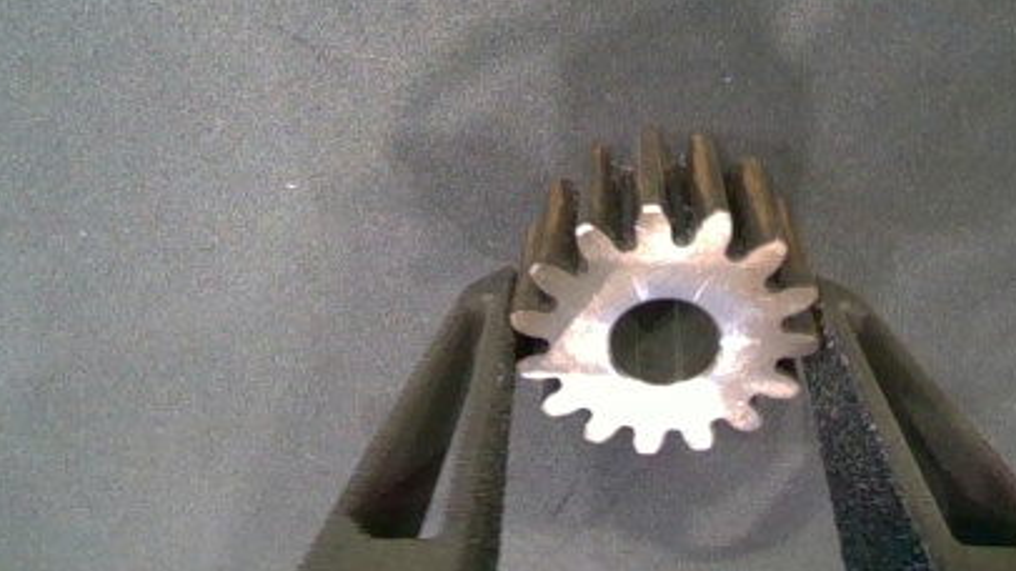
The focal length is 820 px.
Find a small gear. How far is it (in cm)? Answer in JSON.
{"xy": [666, 299], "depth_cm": 11.4}
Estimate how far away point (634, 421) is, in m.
0.121
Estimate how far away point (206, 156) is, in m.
0.122
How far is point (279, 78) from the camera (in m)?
0.115
